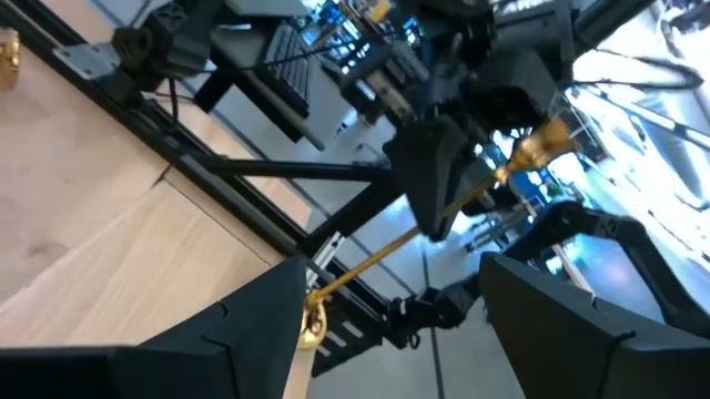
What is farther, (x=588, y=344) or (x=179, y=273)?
(x=179, y=273)

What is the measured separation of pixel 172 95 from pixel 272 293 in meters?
0.605

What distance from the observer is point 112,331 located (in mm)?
208

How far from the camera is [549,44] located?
29.1cm

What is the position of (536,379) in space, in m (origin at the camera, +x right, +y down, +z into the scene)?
(0.040, 0.040, 0.080)

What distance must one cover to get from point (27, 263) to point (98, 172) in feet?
0.479

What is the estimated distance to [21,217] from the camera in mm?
343

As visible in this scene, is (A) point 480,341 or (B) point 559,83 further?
(A) point 480,341

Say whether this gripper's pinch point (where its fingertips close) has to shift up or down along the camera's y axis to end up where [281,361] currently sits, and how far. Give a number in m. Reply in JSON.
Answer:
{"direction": "down", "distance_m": 0.018}

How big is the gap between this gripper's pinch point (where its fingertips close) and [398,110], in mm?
179

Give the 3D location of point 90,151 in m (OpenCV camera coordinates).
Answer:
(-0.335, -0.065, 0.445)

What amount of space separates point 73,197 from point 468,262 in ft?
15.443

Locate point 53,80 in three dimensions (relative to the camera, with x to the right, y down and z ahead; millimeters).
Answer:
(-398, -161, 465)

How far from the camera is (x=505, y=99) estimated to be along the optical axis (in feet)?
0.846

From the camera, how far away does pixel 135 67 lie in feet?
1.577

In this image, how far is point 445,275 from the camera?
3.770m

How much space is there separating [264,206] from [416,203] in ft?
1.399

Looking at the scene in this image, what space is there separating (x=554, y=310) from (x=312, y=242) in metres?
0.536

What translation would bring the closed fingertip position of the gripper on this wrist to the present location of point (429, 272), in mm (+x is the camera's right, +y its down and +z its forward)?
(699, 660, 3415)

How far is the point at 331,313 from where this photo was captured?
2.167 feet

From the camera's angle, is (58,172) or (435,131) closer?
(435,131)

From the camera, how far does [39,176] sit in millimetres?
379

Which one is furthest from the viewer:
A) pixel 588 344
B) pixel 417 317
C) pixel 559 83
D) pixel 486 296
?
pixel 417 317

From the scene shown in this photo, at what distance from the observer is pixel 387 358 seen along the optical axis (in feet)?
7.033

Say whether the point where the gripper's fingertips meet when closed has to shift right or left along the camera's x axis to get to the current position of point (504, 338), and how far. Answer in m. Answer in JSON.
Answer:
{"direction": "right", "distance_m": 0.028}

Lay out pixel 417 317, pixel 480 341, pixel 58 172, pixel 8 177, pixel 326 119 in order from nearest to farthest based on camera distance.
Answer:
pixel 8 177, pixel 58 172, pixel 417 317, pixel 326 119, pixel 480 341

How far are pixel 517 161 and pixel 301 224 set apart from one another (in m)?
0.524
